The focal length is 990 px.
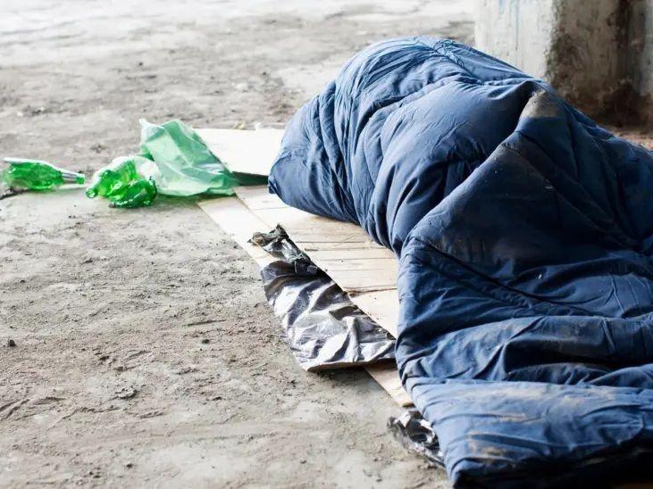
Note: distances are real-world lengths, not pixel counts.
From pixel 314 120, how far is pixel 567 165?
1.22 metres

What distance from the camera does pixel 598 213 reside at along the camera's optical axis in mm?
2836

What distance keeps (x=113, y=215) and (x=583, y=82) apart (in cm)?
274

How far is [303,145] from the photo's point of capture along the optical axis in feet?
12.8

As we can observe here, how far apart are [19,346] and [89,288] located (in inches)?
19.5

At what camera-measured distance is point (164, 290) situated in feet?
11.8

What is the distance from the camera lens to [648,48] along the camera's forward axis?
5.45m

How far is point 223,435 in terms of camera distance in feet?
8.57

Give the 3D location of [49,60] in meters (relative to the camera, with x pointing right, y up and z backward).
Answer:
(-2.10, 1.40, -7.57)

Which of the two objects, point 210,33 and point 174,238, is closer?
point 174,238

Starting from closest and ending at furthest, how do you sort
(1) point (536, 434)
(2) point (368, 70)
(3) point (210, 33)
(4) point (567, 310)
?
1. (1) point (536, 434)
2. (4) point (567, 310)
3. (2) point (368, 70)
4. (3) point (210, 33)

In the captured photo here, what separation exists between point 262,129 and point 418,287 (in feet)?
9.20

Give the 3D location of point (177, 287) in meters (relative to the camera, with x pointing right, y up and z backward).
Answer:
(-0.54, -0.16, -3.61)

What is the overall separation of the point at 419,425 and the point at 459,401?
8.7 inches

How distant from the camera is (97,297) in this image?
3543 millimetres

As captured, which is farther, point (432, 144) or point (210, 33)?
point (210, 33)

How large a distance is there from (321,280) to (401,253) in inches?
26.1

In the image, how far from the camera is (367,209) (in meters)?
3.45

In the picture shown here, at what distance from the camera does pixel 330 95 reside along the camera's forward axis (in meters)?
3.78

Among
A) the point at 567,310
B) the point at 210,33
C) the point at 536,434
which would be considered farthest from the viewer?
the point at 210,33

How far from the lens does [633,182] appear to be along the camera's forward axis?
2.99 meters

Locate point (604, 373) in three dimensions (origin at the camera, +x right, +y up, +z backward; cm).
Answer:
(67, -31, -239)

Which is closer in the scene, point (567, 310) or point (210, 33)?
point (567, 310)
